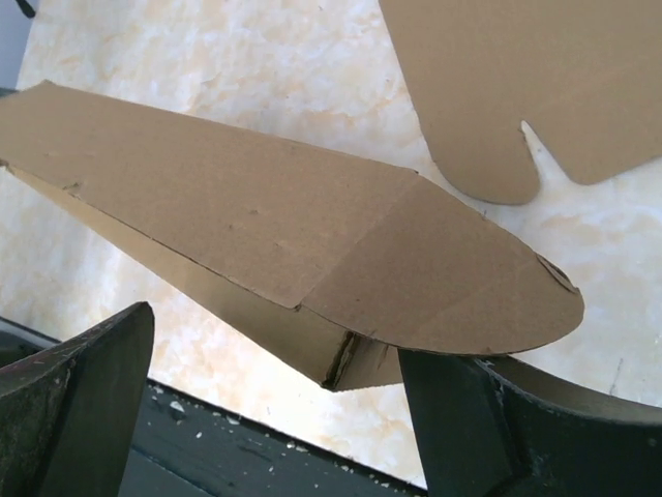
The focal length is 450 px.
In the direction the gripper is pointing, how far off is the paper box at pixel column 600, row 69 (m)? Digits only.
0.172
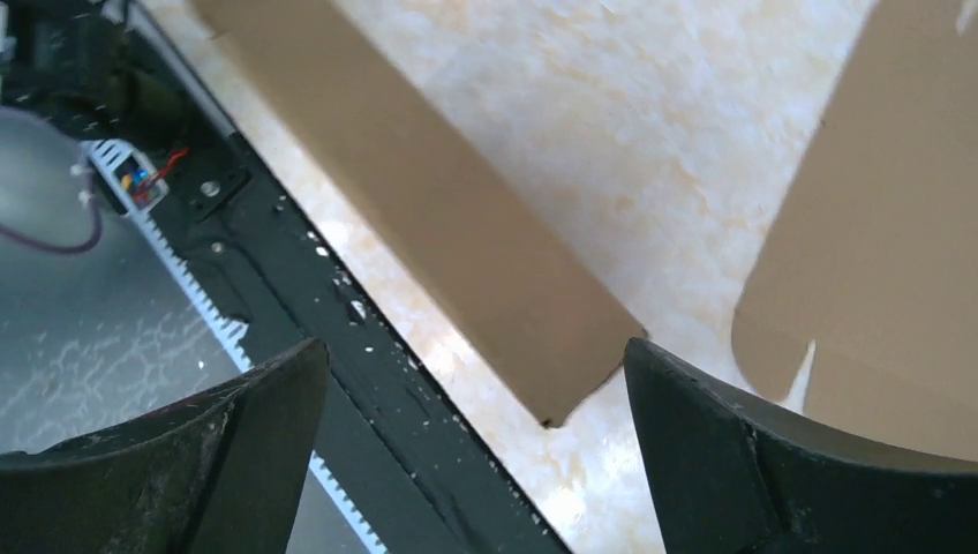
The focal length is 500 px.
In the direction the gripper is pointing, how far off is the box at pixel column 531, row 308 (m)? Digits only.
0.044
